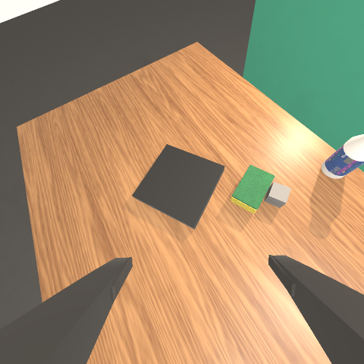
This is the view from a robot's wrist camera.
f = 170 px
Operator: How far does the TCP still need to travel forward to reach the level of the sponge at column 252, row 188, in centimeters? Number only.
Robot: 27.1
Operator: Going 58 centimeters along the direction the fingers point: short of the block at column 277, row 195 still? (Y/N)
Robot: N
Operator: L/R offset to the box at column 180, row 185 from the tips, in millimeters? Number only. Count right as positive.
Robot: -31
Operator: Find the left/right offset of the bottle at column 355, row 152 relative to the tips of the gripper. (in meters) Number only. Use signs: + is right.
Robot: 0.309
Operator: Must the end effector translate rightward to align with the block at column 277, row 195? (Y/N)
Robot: Y
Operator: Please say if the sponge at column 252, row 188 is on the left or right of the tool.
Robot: right
